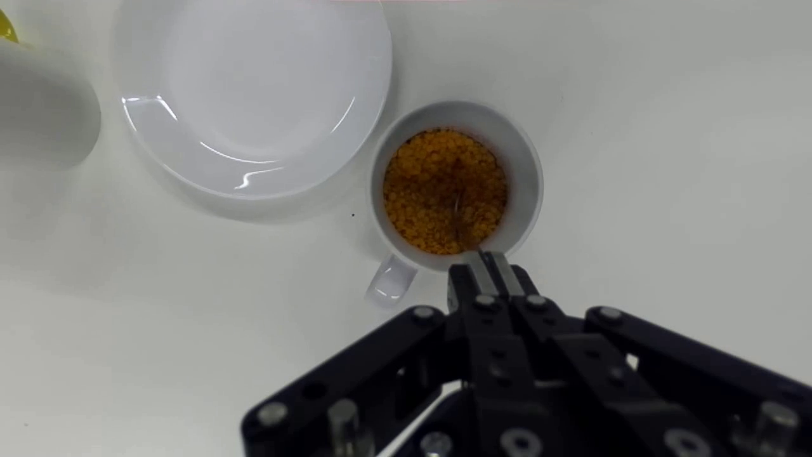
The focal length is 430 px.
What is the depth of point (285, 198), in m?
0.313
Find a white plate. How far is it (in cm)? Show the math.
Position in the image: (255, 77)
Endpoints: (121, 99), (384, 99)
Apparent size = 384 - 121 = 263 px
Real size ≈ 18.1 cm
Depth = focal length * real size / apparent size = 430 * 18.1 / 263 = 29.6 cm
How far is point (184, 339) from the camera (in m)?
0.316
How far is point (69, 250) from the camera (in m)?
0.314
